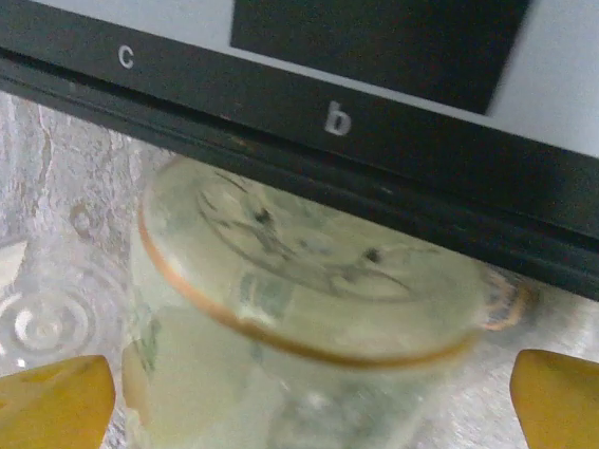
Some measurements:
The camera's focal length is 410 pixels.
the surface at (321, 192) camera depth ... 2.6 inches
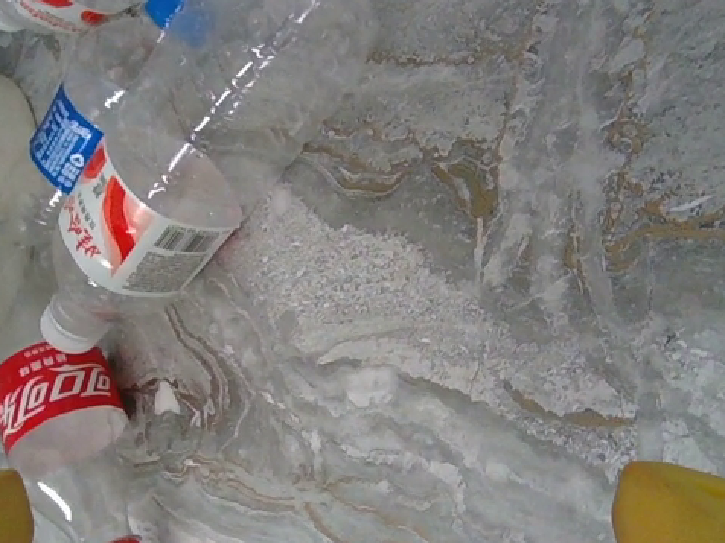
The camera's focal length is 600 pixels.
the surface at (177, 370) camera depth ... 12.0 inches
